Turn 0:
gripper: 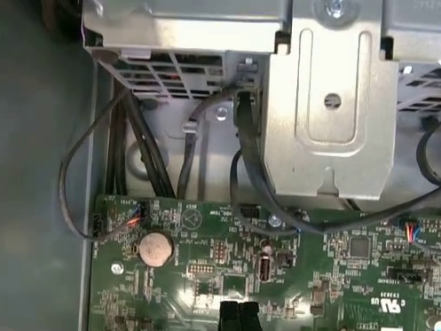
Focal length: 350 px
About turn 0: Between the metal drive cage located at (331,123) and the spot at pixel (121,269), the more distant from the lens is the spot at pixel (121,269).
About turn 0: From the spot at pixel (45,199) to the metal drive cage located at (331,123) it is 129 mm.
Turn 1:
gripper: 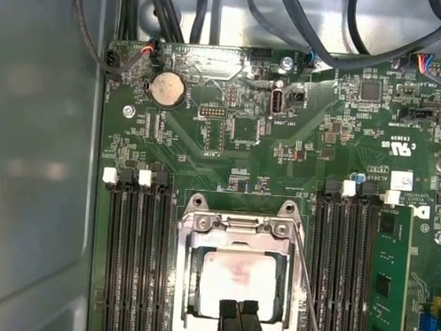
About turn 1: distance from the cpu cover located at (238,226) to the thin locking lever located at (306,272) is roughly 49 mm
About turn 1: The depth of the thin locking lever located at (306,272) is 207 mm.
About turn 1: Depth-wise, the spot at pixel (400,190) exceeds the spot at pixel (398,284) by 32 mm.
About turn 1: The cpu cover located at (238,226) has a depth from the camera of 207 mm.
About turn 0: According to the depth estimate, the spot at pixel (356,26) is 133 mm from the camera.
